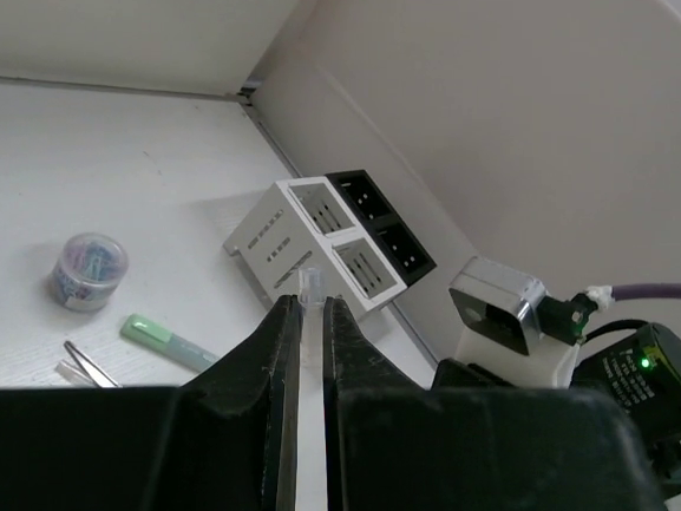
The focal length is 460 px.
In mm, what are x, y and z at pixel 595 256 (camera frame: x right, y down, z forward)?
(373, 2, 677)

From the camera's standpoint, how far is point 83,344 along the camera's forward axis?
0.42 m

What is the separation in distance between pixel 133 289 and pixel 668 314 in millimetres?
681

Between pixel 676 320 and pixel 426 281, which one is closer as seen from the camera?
pixel 676 320

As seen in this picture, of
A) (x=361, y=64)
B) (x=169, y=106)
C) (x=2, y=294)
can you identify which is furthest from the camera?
(x=361, y=64)

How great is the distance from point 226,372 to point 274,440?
21 millimetres

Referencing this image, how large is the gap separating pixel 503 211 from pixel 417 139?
188 mm

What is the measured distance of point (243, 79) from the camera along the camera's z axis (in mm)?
854

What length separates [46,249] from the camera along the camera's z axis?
45.5cm

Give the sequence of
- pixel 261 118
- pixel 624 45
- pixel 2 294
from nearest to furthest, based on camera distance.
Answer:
pixel 2 294 < pixel 624 45 < pixel 261 118

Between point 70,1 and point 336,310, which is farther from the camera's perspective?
point 70,1

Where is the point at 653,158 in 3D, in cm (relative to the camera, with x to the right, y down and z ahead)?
(41.3, -12.8, 60.9)

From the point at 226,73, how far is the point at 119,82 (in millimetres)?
195

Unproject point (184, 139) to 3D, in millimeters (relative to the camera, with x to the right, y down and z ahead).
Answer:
(-237, -175, 696)

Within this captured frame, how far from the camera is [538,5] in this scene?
0.63 meters

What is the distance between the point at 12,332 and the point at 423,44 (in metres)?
0.68

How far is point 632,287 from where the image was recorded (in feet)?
0.70

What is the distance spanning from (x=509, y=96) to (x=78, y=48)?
0.60m

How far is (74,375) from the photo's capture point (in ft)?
1.32

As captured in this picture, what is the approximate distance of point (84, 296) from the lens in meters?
0.42

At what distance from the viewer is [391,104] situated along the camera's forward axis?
800 millimetres

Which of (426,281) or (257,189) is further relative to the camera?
(426,281)

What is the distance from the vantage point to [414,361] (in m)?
0.74
